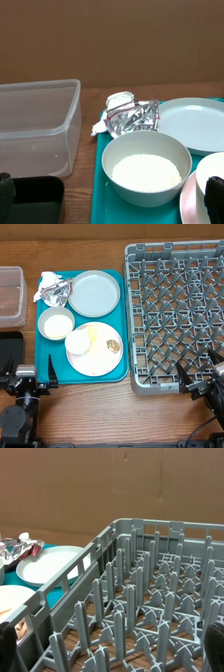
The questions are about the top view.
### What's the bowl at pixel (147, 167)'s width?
Around 116 mm, I'd say.

